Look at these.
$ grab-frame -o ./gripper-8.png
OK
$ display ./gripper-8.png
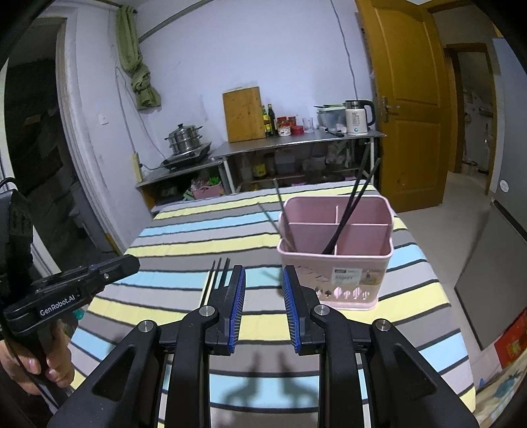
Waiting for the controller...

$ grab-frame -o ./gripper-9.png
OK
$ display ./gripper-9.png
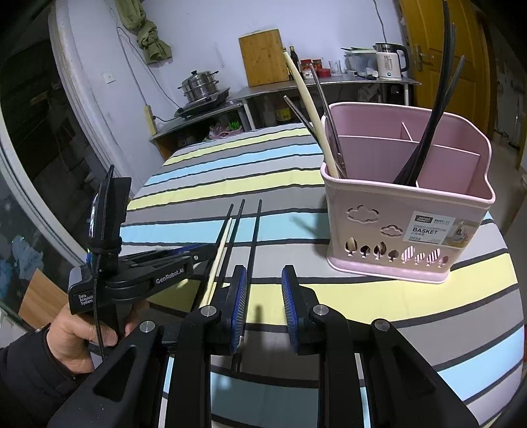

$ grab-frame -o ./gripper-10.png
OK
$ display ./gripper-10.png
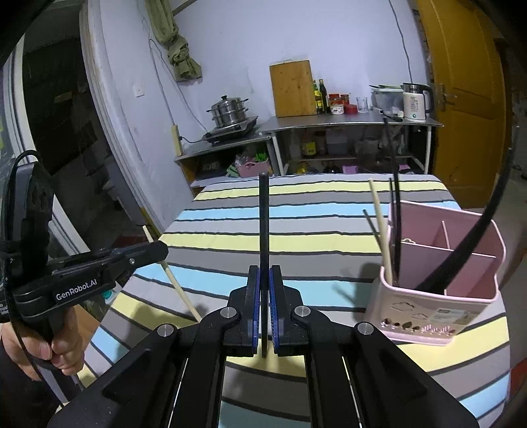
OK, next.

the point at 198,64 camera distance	1270mm
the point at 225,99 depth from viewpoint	1201mm
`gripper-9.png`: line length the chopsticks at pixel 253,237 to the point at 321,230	85mm
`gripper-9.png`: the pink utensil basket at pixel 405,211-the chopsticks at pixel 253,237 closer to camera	the pink utensil basket
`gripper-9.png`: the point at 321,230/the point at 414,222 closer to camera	the point at 414,222
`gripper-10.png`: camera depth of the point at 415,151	1129mm
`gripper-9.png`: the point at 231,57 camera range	1166mm
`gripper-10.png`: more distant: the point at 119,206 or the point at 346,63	the point at 119,206
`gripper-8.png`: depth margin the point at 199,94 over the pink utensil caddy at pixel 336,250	1177mm
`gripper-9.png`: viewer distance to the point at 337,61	985mm
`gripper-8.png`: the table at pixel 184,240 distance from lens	513mm
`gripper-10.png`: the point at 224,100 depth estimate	1195mm
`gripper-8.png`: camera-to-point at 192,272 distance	405mm
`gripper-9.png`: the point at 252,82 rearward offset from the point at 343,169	1122mm
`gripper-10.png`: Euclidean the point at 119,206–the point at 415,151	3527mm
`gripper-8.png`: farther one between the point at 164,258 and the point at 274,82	the point at 274,82
